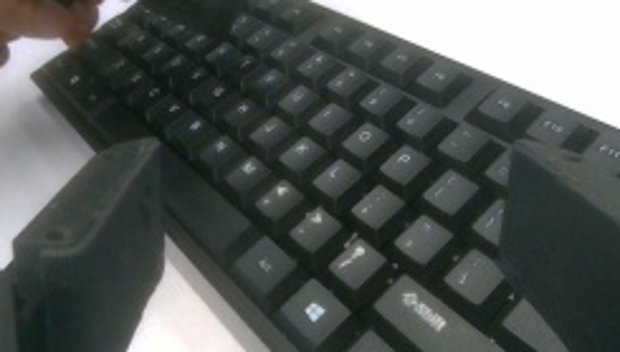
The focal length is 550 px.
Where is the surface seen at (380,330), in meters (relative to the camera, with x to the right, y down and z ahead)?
(0.020, 0.043, 0.160)

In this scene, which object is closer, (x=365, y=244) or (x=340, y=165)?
(x=365, y=244)

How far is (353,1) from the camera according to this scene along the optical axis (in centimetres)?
30.2

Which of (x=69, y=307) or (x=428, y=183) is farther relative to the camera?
(x=428, y=183)

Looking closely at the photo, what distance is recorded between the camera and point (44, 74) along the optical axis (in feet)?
0.959

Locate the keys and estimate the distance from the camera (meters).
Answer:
(317, 122), 0.212 meters

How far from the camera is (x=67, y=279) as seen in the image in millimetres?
64

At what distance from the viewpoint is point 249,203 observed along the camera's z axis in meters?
0.200

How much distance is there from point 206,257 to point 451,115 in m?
0.102

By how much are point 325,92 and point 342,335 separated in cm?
10.4

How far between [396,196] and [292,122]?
0.056 meters

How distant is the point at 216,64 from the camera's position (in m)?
0.253

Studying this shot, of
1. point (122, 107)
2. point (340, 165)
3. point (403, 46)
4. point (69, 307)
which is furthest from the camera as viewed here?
point (122, 107)

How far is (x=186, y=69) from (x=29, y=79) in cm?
12.7

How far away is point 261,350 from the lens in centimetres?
18.1

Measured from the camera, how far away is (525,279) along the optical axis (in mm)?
93

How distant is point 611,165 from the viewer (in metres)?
0.171

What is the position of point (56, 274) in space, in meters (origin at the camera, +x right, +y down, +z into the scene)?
(-0.029, 0.011, 0.063)
